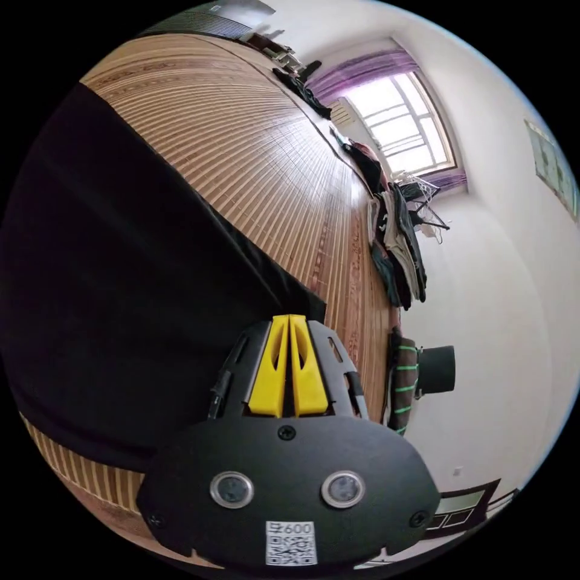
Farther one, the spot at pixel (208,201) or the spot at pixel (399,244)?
It's the spot at pixel (399,244).
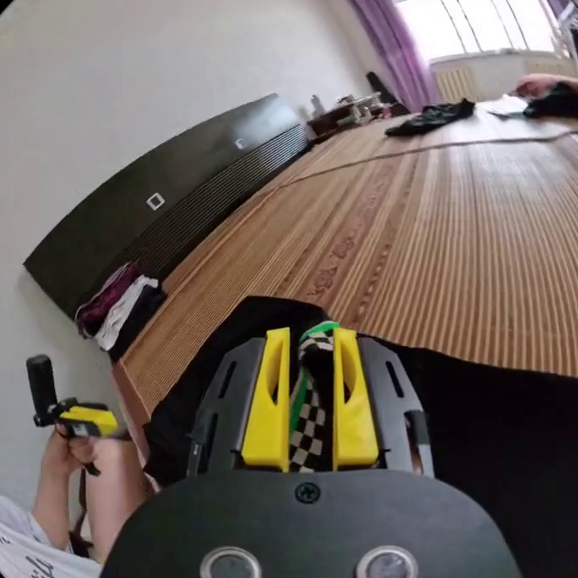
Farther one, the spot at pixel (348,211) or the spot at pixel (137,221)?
It's the spot at pixel (137,221).
